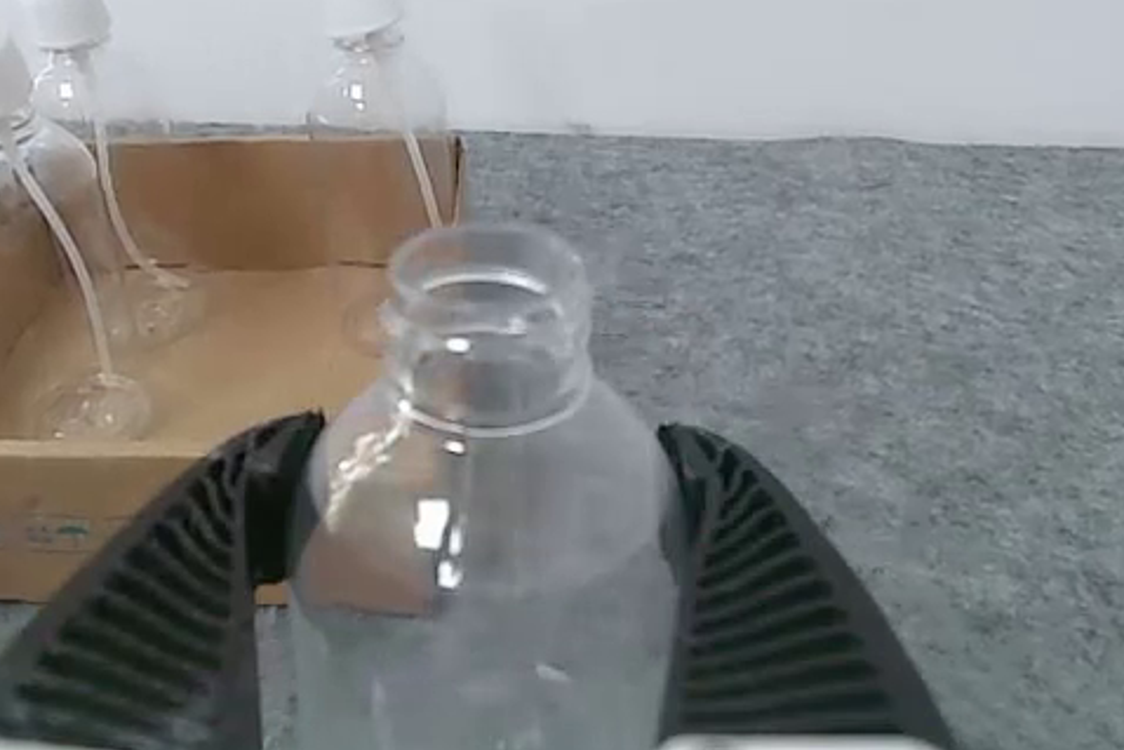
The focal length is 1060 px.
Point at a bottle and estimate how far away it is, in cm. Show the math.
Position in the image: (483, 581)
Opposite edges: (295, 509), (668, 509)
Span in pixels = 668 - 295 = 373 px
True span: about 4.1 cm
Distance from the camera = focal length * true span / span in pixels = 1060 * 4.1 / 373 = 11.7 cm
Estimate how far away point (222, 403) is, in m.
0.332
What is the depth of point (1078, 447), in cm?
30.5
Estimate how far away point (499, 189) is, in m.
0.444
